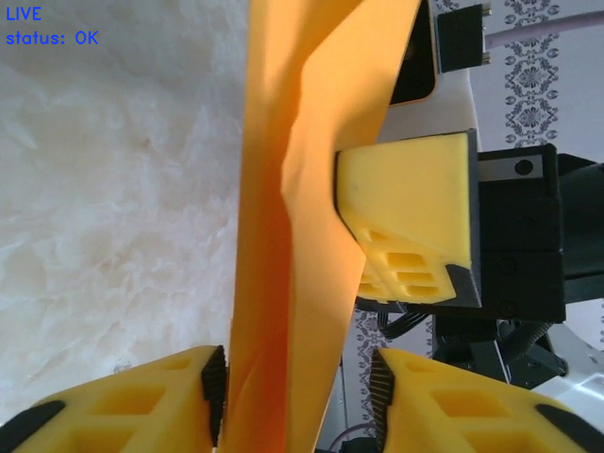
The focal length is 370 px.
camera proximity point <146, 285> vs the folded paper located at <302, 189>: the folded paper located at <302, 189>
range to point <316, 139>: 7.5cm
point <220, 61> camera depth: 36.4cm
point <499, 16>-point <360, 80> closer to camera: point <360, 80>
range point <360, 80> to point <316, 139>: 2.4cm
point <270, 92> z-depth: 6.4cm
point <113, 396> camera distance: 6.8cm
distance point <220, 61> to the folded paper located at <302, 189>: 34.1cm
